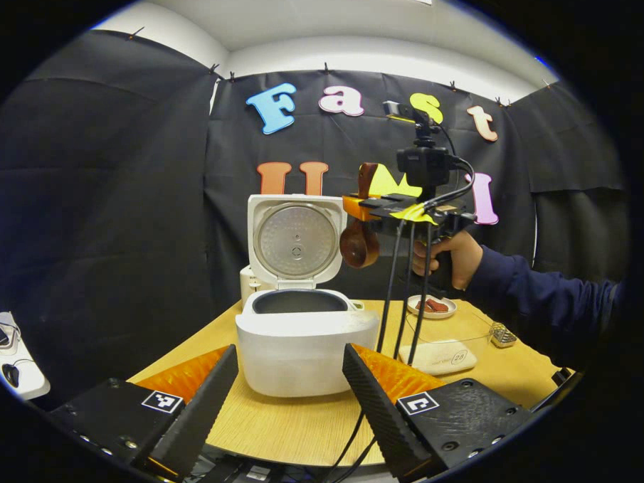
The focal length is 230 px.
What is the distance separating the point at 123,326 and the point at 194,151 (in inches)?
37.49

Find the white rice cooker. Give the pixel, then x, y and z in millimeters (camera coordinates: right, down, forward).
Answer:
(305,338), at (-19, 140, 263)

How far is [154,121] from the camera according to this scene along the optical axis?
0.64 m

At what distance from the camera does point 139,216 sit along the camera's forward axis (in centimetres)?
65.5

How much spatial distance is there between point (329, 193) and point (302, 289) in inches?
23.31

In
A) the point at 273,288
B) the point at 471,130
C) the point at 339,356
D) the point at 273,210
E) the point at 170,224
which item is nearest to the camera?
the point at 339,356

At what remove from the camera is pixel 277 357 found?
262 mm

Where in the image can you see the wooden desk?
[287, 425]

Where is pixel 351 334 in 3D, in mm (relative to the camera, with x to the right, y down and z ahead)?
(41, 139, 275)

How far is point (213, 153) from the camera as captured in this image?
0.99 meters

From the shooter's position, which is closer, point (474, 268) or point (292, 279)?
point (474, 268)

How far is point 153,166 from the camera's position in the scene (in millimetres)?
697

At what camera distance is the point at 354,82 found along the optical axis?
3.172ft

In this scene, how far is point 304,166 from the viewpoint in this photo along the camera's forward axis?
98.3 cm

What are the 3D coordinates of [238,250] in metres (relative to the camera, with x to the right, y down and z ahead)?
(-0.382, 0.043, 0.996)

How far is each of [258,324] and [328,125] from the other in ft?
3.44

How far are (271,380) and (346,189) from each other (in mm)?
887

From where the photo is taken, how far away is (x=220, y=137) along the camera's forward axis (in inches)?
38.83

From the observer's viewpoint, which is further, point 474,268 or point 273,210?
point 273,210
